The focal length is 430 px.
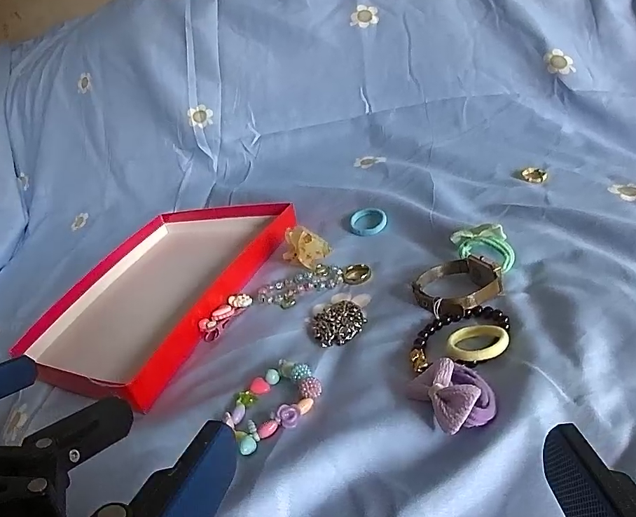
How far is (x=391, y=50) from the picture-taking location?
2.094 ft

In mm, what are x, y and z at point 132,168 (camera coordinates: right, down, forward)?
(-355, -175, 756)

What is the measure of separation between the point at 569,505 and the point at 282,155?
64.4 centimetres

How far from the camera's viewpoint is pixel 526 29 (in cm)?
54.7

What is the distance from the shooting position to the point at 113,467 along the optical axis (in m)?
0.224

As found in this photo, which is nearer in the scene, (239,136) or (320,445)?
(320,445)

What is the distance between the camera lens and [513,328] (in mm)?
243

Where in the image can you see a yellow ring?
(478,342)

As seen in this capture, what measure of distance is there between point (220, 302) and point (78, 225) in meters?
0.583

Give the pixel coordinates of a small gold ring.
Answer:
(533, 174)

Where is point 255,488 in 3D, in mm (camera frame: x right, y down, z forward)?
(-34, 110, 187)

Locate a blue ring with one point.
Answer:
[368, 222]

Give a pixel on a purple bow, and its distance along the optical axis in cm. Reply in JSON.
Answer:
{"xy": [454, 396], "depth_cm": 18.7}

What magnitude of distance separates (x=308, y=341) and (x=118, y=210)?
603 millimetres

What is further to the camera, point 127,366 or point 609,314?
point 127,366

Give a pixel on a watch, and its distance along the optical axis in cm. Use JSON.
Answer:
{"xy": [459, 283], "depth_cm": 30.8}

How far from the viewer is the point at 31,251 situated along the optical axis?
0.759 meters

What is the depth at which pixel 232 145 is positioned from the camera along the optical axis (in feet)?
2.305

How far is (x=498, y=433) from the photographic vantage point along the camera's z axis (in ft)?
0.559

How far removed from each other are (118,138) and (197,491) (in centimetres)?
82.7

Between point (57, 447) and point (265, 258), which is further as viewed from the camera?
point (265, 258)

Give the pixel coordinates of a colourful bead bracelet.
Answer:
[274,406]

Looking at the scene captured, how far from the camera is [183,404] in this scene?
26.2 centimetres
